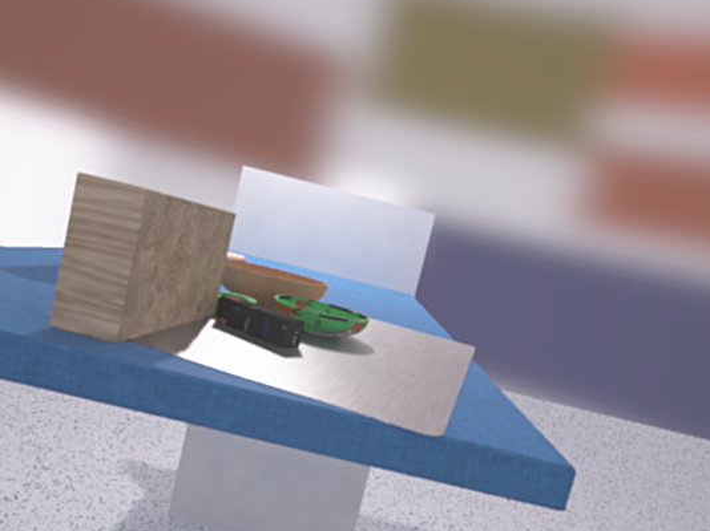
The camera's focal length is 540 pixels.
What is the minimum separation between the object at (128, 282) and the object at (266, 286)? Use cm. 8
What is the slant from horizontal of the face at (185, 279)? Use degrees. 90
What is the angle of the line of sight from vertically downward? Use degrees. 88
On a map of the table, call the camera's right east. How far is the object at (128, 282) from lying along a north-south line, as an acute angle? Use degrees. 5
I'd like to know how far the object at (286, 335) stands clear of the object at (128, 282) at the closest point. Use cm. 1
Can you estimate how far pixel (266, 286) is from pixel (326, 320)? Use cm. 12
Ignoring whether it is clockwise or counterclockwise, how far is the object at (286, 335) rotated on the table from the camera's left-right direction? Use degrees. 35
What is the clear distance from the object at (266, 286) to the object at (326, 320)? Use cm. 1
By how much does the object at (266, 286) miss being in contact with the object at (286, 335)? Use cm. 9
